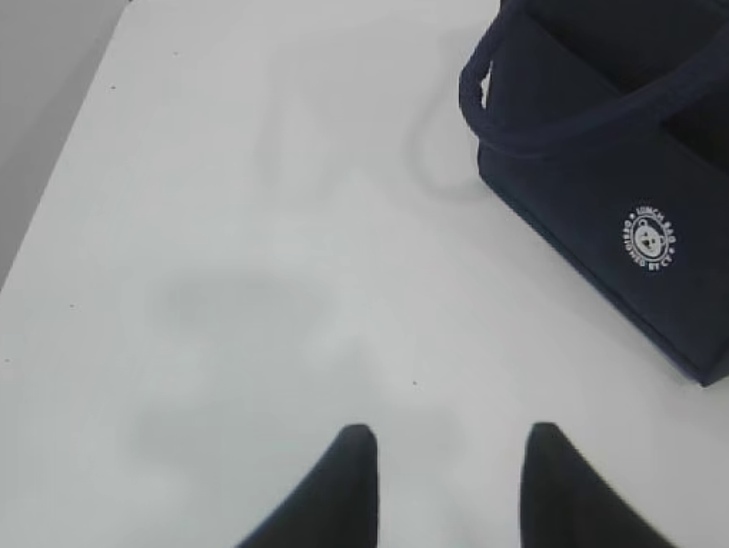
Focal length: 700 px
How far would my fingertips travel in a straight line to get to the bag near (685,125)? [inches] 9.9 inches.
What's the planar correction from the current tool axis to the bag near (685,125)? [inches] Right 4.3 inches and up 1.2 inches.
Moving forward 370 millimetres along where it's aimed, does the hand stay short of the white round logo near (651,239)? Nope.
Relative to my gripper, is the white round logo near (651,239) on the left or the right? Right.
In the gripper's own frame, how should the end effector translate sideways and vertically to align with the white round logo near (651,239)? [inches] Right 4.3 inches and down 1.3 inches.
